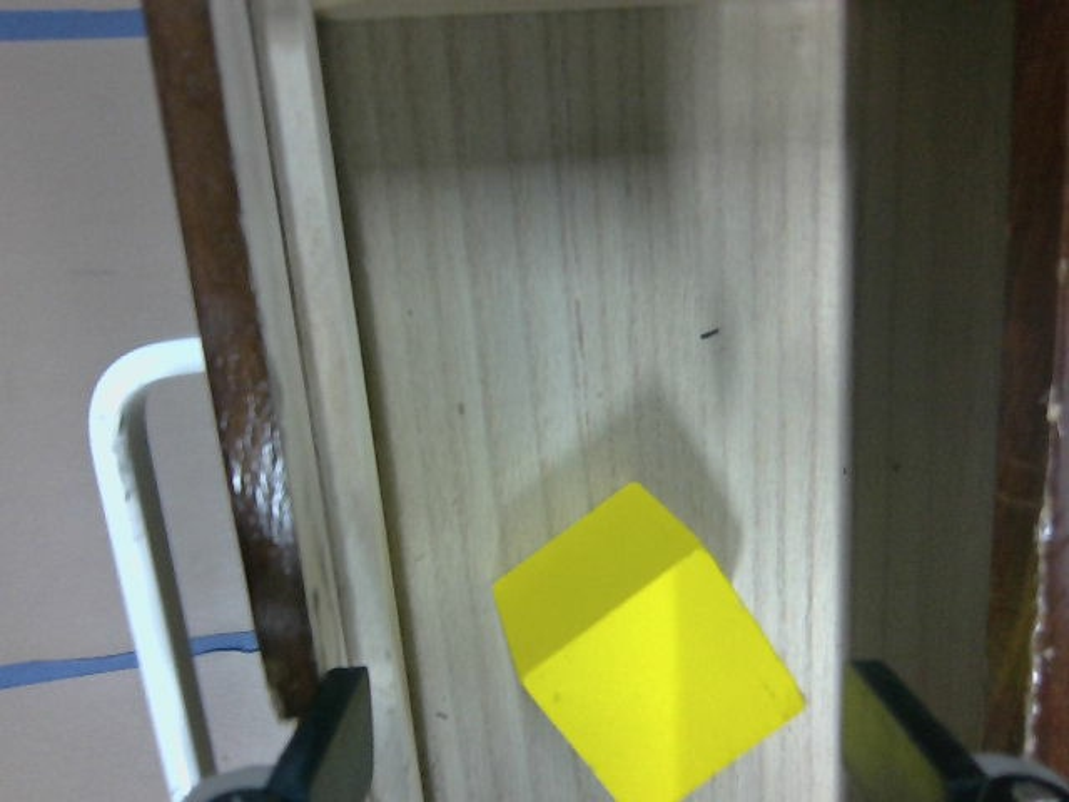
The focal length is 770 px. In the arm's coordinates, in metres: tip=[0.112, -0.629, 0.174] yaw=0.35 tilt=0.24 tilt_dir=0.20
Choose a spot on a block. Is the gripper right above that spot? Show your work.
Block: at (637, 644)
Spot straight below the gripper: (590, 668)
Offset right in the image: about 0.010 m
Offset up in the image: about 0.005 m
Image right, in the arm's axes = (cos(yaw), sin(yaw)) = (cos(0.35), sin(0.35)) = (0.939, 0.343)
Image up, in the arm's axes = (-sin(yaw), cos(yaw)) = (-0.343, 0.939)
Move = offset right * image right + offset up * image up = 0.010 * (0.939, 0.343) + 0.005 * (-0.343, 0.939) = (0.008, 0.008) m
Goal = tip + move = (0.112, -0.629) + (0.008, 0.008) = (0.120, -0.621) m
Distance to move = sqrt(0.008^2 + 0.008^2) = 0.011 m
Lined up (within 0.02 m)? 0.011 < 0.02, so yes
